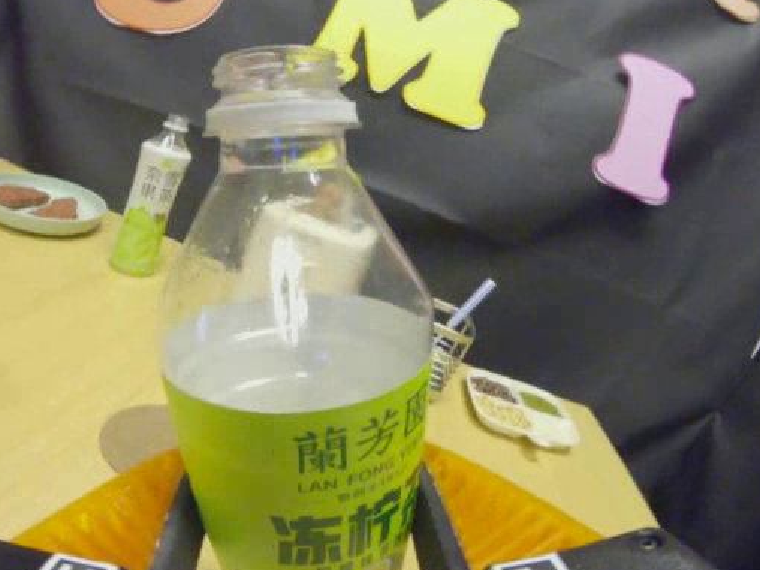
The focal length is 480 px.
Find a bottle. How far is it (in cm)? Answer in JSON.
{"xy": [293, 310], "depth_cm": 9.1}
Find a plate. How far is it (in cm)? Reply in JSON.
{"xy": [54, 187], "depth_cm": 71.5}
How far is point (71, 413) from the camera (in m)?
0.300
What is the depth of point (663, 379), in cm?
66.2
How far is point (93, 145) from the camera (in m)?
0.774
